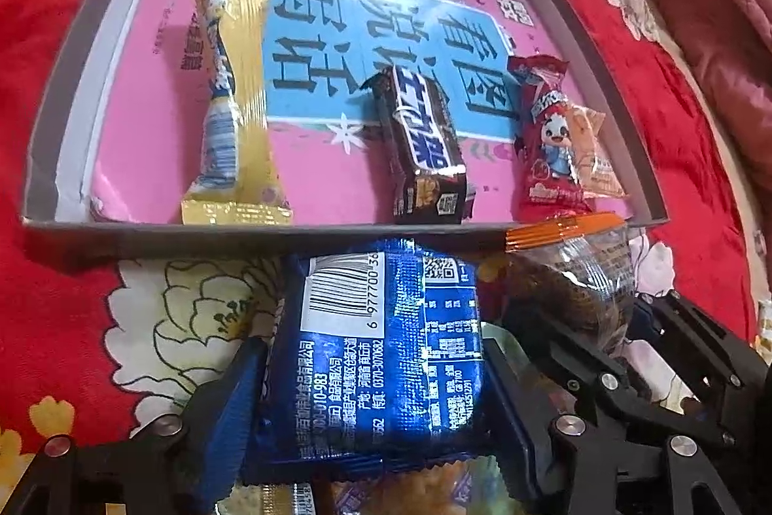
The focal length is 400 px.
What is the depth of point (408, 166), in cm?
15.1
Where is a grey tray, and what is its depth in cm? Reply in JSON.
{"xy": [55, 159], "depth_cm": 10.6}
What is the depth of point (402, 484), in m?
0.109
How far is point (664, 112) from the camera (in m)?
0.308
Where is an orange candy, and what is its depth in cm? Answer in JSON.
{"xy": [592, 153], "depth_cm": 19.5}
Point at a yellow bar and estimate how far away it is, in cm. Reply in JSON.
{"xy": [232, 107], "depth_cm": 12.0}
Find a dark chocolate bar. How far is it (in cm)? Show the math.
Position in the image: (425, 146)
Edge pixels: (388, 153), (456, 137)
Span in the image = √((456 - 388)² + (153 - 137)²) = 70 px
Actual span ≈ 2.9 cm
Depth = focal length · actual span / span in the image = 400 · 2.9 / 70 = 16.6 cm
